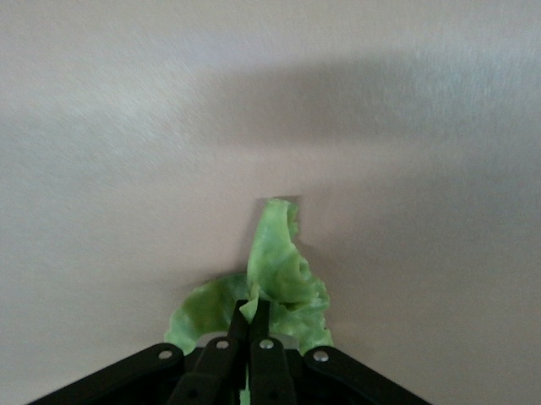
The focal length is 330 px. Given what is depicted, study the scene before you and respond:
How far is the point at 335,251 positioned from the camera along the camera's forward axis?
0.505 ft

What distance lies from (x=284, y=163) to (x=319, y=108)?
2.7 centimetres

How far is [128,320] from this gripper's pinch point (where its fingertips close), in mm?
63

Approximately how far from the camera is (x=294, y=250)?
14.8cm

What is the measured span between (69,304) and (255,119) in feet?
0.42

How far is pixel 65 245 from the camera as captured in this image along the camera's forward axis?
0.15m

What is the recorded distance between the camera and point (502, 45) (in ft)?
0.42

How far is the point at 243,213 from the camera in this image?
0.487 feet

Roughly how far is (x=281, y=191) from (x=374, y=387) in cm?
8.2

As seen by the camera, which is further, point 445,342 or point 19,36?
point 445,342

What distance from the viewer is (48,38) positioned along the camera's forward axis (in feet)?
0.42

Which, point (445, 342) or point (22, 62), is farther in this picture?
point (445, 342)

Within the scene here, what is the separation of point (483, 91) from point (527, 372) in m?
0.15

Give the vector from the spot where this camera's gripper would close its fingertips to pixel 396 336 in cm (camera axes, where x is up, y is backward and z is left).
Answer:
(-0.5, -0.4, -7.4)

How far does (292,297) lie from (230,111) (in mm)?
87

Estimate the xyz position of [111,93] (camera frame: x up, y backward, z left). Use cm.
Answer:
(4.6, -13.3, 6.6)

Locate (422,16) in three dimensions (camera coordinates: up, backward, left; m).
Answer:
(0.073, -0.125, -0.058)

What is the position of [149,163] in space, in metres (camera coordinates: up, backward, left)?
(0.019, -0.141, 0.054)

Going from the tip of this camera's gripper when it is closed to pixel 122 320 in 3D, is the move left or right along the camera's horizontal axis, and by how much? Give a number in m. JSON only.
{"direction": "left", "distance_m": 0.066}

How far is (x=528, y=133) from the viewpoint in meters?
0.14

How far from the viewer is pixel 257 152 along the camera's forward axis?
140mm

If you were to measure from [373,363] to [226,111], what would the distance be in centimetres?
14.8

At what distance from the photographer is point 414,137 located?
0.14 meters

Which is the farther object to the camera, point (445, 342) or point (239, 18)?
point (445, 342)
